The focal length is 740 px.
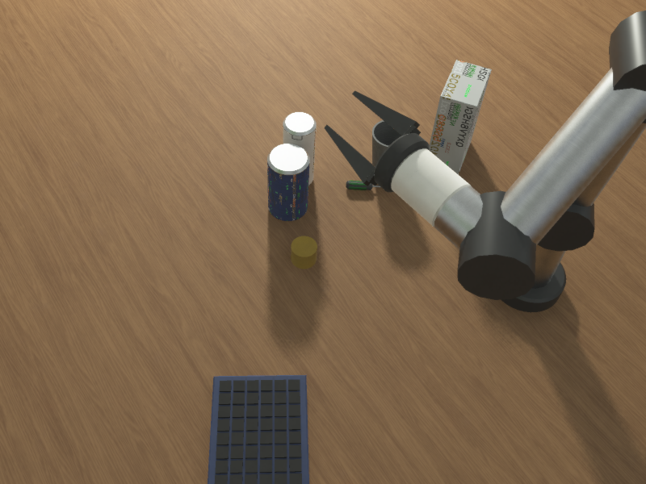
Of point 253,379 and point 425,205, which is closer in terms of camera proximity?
point 425,205

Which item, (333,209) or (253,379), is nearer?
(253,379)

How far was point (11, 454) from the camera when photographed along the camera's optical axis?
969 millimetres

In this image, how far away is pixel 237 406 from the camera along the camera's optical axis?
1005 millimetres

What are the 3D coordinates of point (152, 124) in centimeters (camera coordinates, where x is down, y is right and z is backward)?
(-21.3, -31.0, -134.6)

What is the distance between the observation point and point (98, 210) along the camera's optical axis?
122.1 centimetres

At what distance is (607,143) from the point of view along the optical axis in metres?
0.80

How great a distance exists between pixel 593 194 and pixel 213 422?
1.903 feet

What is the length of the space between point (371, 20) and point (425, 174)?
0.80 m

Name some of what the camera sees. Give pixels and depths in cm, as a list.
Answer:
- can (287, 181): 114.1 cm
- box (458, 113): 118.9 cm
- cylinder (304, 252): 114.8 cm
- screwdriver (358, 185): 126.2 cm

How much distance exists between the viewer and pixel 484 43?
60.24 inches

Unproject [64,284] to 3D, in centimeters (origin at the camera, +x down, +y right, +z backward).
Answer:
(6.5, -39.5, -113.1)

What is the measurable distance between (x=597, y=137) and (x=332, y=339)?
48.2 centimetres

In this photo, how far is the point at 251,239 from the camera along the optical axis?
1199 mm

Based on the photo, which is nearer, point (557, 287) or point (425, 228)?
point (557, 287)

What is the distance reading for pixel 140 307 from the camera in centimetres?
111.2

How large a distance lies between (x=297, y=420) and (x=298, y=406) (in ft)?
0.07

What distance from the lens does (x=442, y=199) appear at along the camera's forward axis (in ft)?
2.79
